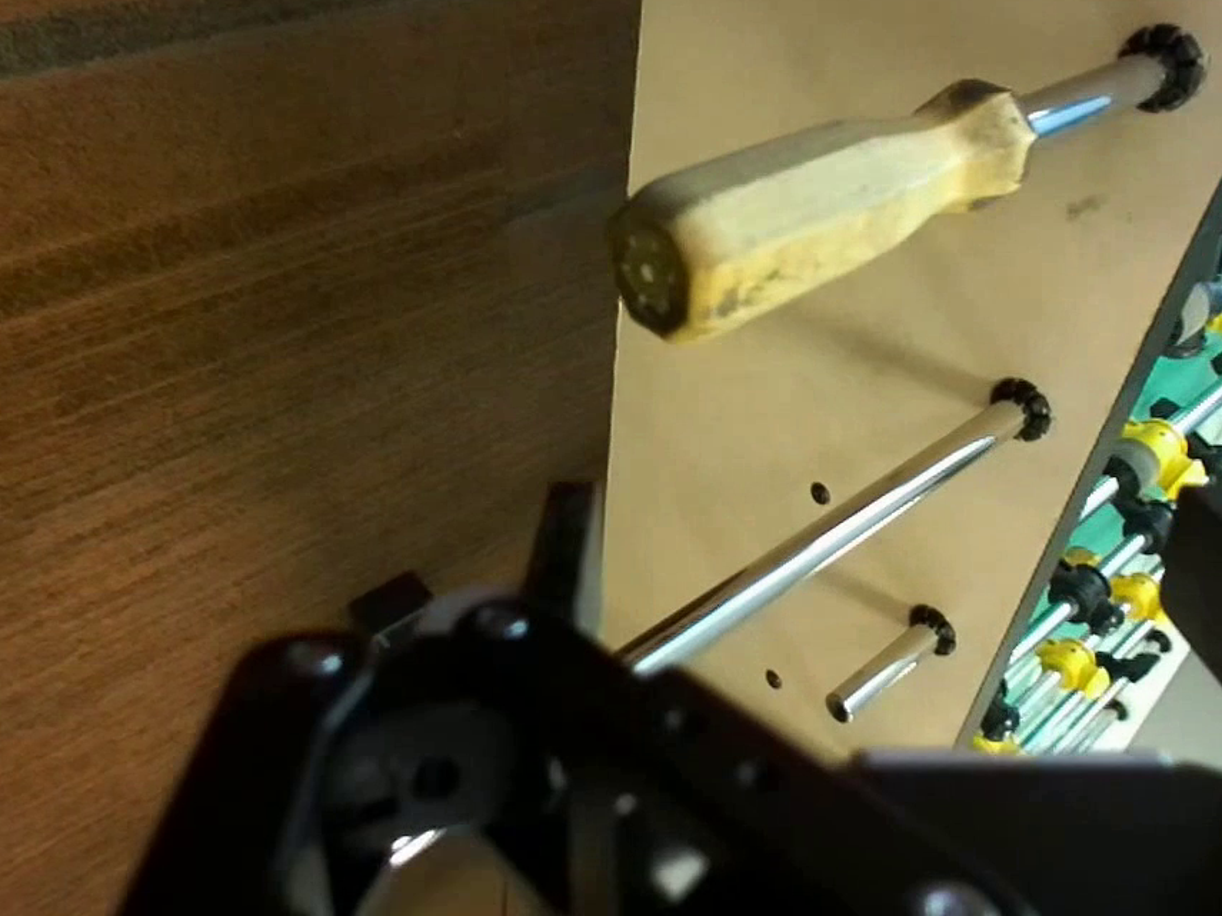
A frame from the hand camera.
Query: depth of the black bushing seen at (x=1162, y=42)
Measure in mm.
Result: About 346 mm.
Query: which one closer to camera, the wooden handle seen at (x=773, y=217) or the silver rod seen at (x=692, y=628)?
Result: The wooden handle.
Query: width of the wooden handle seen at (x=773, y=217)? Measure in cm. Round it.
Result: About 3 cm.
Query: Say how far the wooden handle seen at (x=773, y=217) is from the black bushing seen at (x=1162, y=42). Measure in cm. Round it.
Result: About 20 cm.
